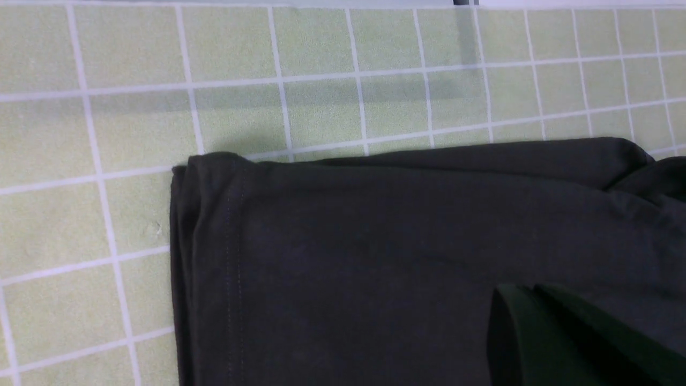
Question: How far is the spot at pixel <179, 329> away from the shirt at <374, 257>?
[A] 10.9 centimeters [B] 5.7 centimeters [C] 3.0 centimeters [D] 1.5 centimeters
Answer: [A]

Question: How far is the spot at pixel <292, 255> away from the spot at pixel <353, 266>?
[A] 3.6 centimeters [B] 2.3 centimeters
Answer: [A]

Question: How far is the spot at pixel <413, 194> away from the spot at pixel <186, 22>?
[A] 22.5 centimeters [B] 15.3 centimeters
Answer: [B]

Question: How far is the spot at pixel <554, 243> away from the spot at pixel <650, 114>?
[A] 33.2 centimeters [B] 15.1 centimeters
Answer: [B]

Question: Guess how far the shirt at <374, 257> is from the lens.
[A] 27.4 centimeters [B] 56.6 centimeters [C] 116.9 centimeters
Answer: [A]

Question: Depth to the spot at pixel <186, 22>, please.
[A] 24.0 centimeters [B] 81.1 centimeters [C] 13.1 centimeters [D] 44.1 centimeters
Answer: [A]

